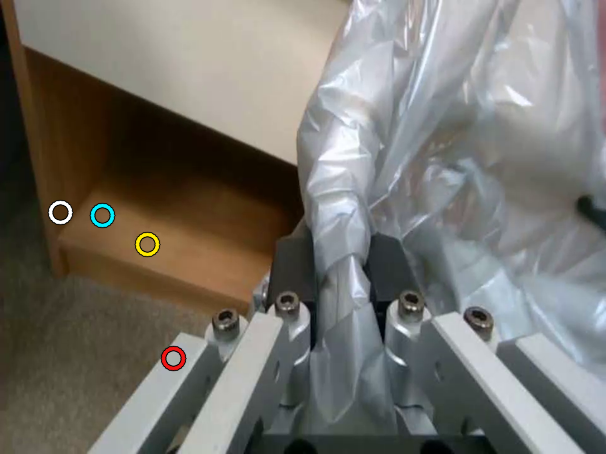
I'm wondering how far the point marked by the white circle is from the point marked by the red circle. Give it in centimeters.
I'd say 44.8 cm.
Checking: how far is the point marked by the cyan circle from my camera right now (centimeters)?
Its depth is about 46.4 cm.
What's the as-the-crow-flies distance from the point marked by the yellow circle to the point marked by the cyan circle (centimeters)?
Looks like 7.4 cm.
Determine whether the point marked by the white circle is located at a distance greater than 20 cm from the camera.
Yes
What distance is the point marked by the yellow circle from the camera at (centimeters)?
Looks like 46.7 cm.
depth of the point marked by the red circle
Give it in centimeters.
Roughly 7.8 cm from the viewpoint.
